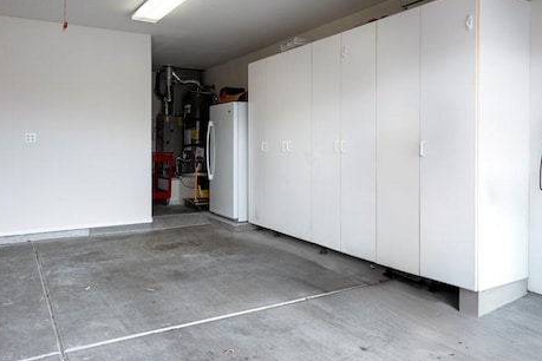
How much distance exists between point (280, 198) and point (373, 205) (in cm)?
160

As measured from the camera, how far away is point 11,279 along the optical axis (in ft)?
11.7

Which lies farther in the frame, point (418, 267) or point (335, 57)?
point (335, 57)

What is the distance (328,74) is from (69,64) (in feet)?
11.5

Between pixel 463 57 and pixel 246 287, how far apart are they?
8.26ft

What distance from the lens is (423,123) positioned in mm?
3303

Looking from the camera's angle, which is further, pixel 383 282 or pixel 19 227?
pixel 19 227

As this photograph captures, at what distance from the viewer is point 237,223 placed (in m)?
5.92

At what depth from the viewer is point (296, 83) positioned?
15.5ft

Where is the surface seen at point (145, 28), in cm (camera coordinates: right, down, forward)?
(-176, -214, 533)

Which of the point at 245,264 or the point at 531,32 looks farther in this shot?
the point at 245,264

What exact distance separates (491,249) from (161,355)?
2.44 meters

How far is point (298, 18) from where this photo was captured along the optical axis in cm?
500

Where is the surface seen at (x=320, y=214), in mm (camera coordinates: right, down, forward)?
(542, 367, 4508)

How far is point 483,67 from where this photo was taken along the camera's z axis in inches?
116

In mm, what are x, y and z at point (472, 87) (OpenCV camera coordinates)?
(1444, -673, 2941)

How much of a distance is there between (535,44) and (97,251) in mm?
4705

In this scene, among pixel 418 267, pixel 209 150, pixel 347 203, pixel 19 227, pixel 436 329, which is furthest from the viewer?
pixel 209 150

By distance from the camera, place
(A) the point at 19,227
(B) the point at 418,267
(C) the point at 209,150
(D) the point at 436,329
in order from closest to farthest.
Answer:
(D) the point at 436,329 < (B) the point at 418,267 < (A) the point at 19,227 < (C) the point at 209,150

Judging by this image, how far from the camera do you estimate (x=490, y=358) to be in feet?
8.14

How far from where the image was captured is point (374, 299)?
10.9 feet

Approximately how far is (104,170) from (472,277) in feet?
15.1

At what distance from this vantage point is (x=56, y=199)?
5.14 metres
